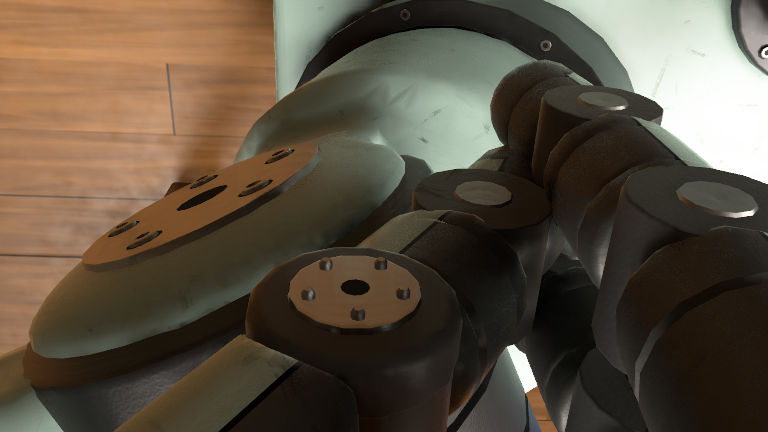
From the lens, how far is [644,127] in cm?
11.6

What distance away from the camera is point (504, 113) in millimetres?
148

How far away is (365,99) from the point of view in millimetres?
242

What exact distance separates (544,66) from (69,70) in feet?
4.050

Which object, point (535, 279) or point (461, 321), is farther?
point (535, 279)

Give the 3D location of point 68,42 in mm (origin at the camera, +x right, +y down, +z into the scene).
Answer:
(-527, -290, 1201)

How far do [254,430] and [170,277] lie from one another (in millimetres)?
87

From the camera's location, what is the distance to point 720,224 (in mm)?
85

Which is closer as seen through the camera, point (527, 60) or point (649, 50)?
point (527, 60)

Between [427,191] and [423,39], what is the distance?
16.9 cm

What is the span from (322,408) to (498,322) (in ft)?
0.126

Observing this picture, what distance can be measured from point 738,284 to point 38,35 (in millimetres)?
1313

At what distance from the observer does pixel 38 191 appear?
1.330m

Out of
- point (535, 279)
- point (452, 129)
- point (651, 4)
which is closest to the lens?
point (535, 279)

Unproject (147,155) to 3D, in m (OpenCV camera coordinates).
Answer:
(-0.426, -0.109, 1.297)

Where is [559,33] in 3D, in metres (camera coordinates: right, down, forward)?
(0.072, -0.075, 0.297)

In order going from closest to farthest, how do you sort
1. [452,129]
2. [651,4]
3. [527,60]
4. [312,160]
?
[312,160] → [452,129] → [527,60] → [651,4]

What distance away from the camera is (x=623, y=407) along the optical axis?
0.101m

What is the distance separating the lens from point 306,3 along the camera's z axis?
1.081ft

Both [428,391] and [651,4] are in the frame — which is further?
[651,4]

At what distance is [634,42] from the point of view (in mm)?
339

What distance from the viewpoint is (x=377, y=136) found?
226mm

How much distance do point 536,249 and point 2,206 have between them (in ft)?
4.692
